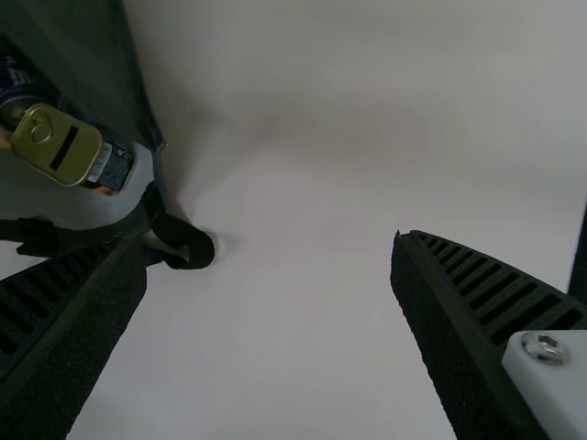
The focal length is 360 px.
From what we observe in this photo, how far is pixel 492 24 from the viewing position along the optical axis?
29.0 centimetres

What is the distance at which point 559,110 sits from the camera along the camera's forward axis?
0.266 m

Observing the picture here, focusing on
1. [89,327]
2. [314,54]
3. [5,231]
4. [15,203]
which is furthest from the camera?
[15,203]

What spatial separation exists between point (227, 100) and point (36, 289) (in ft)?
0.938

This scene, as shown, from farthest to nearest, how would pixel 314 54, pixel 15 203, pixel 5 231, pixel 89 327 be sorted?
pixel 15 203, pixel 314 54, pixel 5 231, pixel 89 327

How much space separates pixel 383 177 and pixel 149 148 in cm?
18.0

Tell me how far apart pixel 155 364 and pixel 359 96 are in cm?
28.9

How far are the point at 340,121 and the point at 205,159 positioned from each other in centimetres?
12.7

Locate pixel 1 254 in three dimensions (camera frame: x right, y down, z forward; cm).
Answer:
(-30.6, 3.6, 37.2)

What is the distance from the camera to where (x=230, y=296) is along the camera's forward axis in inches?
11.91

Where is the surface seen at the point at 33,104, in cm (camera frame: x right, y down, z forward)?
(-25.1, -11.1, 34.3)

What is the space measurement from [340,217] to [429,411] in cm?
15.4

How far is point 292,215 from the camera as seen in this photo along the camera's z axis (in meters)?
0.302

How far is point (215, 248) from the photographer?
12.34 inches

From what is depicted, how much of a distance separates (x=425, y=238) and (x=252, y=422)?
24.1 cm

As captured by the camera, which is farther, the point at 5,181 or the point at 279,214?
the point at 5,181

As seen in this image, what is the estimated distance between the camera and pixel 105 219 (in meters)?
0.346

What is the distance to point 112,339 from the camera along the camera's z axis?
0.092 metres

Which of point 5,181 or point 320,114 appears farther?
point 5,181

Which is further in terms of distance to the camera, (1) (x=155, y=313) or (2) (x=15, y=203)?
(2) (x=15, y=203)

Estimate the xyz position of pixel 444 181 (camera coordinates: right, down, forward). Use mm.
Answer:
(116, -30, 278)

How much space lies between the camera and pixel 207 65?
1.149 feet

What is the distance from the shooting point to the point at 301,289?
11.39 inches
